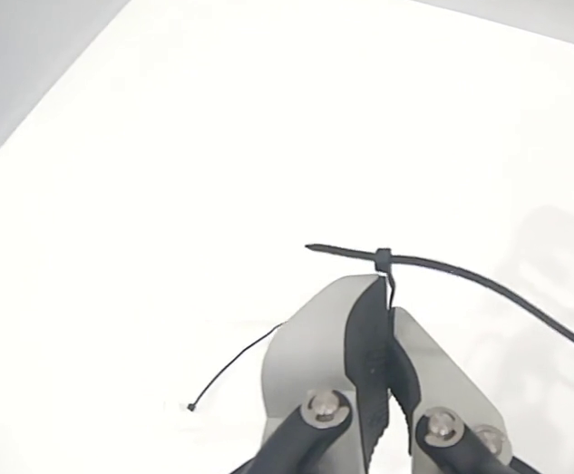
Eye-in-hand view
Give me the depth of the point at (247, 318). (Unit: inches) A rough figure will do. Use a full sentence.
Seen from the camera, the point at (247, 318) lies at a depth of 13 in.
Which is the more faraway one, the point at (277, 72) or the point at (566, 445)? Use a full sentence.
As for the point at (277, 72) and the point at (566, 445), the farther away is the point at (277, 72).
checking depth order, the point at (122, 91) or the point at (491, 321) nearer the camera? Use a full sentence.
Between the point at (122, 91) and the point at (491, 321), the one that comes first in depth is the point at (491, 321).
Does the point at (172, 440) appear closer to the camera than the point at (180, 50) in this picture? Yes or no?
yes
